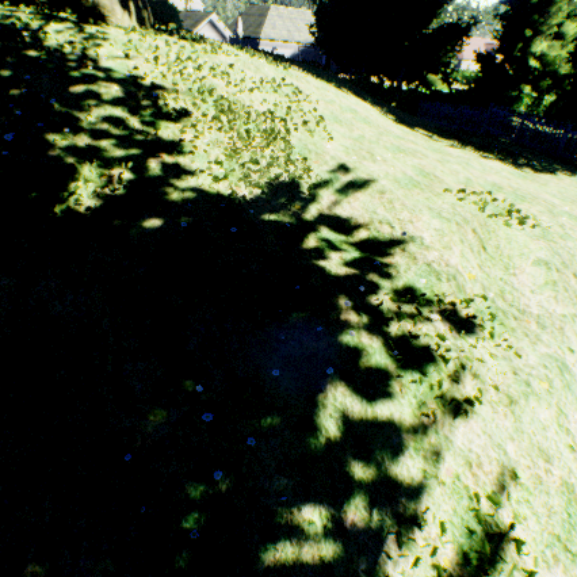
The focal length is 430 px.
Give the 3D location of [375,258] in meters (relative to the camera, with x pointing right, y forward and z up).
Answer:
(1.15, 5.73, 0.42)

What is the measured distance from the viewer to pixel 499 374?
4.69 metres

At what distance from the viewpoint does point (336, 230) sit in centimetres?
624

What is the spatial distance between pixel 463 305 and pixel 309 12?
73.3 m

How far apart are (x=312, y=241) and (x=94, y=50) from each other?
229 inches

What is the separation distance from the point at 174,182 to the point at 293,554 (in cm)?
474

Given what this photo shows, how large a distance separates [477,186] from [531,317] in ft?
11.3

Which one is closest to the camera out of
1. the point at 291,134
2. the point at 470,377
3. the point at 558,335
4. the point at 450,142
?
the point at 470,377

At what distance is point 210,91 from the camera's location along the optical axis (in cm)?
783

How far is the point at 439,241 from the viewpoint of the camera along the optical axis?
5834mm

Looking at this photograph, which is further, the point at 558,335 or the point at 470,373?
the point at 558,335

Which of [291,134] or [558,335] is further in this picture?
[291,134]

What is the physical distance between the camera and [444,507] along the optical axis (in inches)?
151

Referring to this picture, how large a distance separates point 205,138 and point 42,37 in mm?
3798

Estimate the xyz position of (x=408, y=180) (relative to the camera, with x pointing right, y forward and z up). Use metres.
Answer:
(2.04, 7.31, 1.86)

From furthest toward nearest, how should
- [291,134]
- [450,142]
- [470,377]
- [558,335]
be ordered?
[450,142] → [291,134] → [558,335] → [470,377]

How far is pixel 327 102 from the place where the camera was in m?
10.1

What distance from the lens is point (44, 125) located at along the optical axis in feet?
20.1

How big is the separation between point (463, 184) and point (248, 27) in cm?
6371

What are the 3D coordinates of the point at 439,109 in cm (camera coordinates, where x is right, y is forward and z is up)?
(853, 2399, 1021)

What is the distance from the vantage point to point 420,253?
573 cm

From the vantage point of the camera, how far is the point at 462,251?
5879mm

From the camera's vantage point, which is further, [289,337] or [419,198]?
[419,198]
